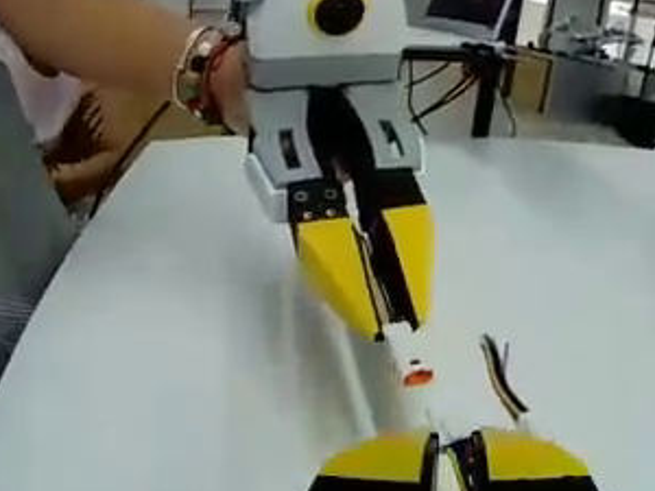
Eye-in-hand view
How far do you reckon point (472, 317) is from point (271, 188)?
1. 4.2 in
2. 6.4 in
2.
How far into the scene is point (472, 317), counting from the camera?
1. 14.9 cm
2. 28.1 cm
2.
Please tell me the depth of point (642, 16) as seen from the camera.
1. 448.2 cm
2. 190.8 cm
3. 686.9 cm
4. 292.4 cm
1.
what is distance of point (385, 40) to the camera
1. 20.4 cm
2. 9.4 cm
1.
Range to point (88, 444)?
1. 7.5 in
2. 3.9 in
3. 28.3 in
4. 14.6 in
1.
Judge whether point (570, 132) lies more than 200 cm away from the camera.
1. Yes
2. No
1.
